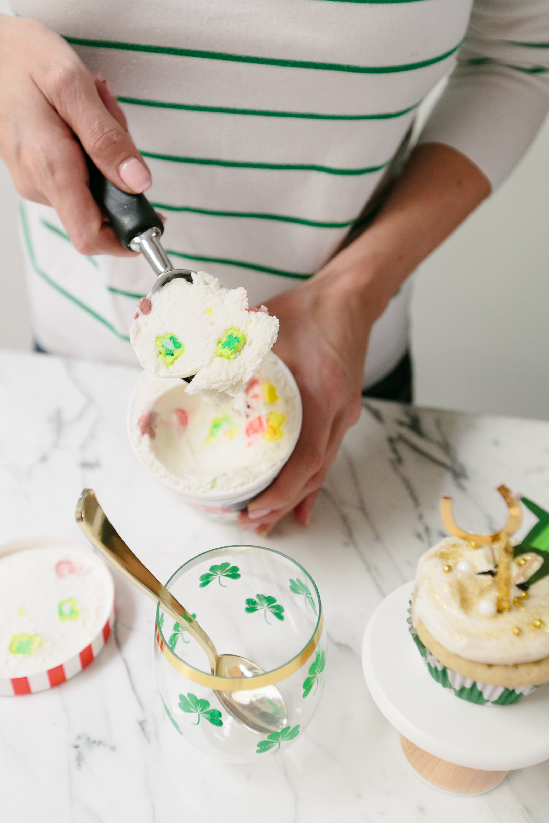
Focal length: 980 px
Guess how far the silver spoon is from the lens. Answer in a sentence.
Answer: Along the camera's viewing axis, the silver spoon is 20.5 inches out.
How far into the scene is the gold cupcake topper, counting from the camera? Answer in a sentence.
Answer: The estimated depth of the gold cupcake topper from the camera is 18.4 inches.
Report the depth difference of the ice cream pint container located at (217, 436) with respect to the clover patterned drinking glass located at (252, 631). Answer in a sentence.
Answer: The range offset of the ice cream pint container located at (217, 436) beyond the clover patterned drinking glass located at (252, 631) is 3.2 inches.
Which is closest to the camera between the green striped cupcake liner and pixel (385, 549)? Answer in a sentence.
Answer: In the depth comparison of the green striped cupcake liner and pixel (385, 549), the closer one is the green striped cupcake liner.
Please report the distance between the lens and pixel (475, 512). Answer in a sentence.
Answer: The image puts pixel (475, 512) at a depth of 25.2 inches.
